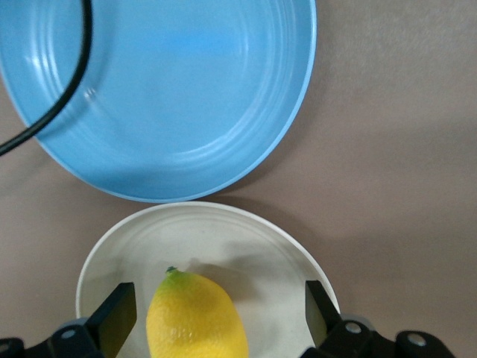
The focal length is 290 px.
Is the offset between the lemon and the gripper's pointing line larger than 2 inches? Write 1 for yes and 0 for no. 0
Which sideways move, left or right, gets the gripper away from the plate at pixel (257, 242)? left
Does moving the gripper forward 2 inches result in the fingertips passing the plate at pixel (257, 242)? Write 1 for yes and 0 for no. 1
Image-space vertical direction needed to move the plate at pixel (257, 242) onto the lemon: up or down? down
